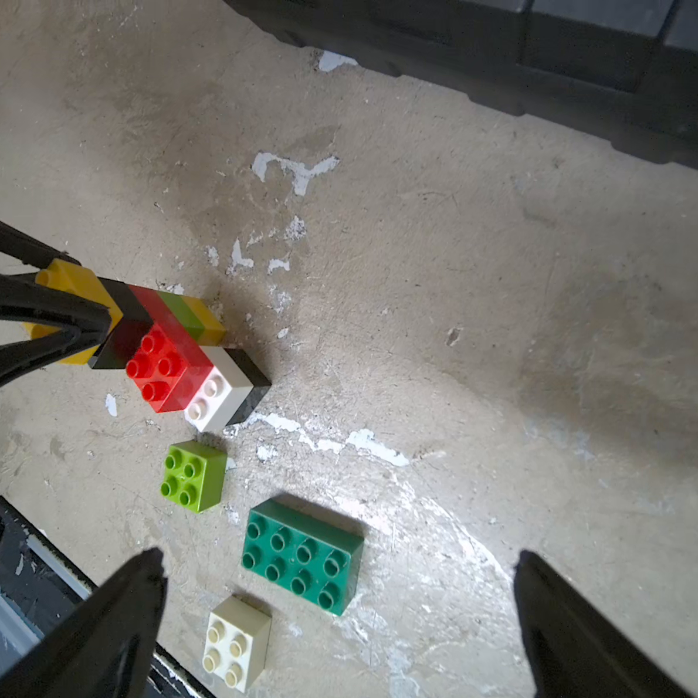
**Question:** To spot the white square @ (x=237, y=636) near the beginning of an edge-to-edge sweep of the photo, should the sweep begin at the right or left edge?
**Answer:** left

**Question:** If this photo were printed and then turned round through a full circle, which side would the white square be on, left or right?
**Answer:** left

